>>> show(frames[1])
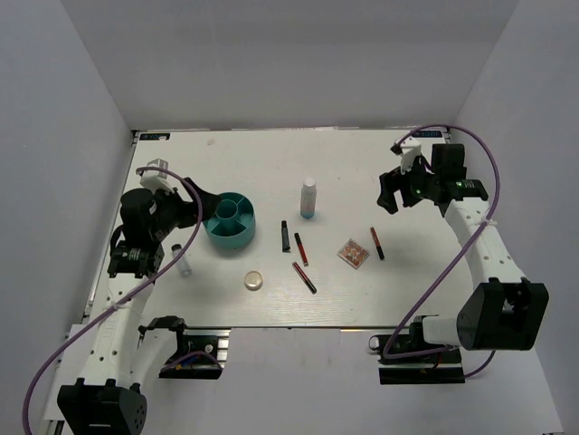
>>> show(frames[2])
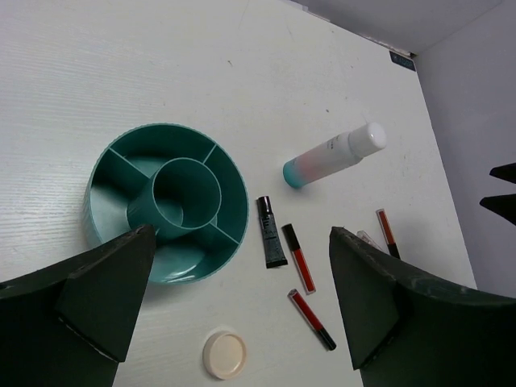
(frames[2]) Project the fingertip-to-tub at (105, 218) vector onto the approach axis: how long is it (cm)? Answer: Approx. 10 cm
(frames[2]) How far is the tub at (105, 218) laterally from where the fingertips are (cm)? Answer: 14 cm to the left
